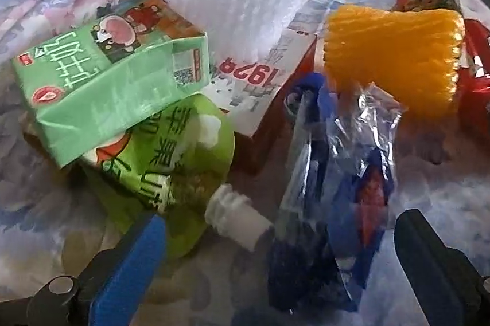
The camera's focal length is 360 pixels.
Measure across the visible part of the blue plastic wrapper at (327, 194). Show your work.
Actual size: about 3.9 cm
Edge pixels: (286, 190), (388, 202)
Size in the image = sqrt((388 - 286)^2 + (202 - 190)^2) = 103 px
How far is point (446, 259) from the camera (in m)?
0.080
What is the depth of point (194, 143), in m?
0.147
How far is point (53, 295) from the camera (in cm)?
6.5
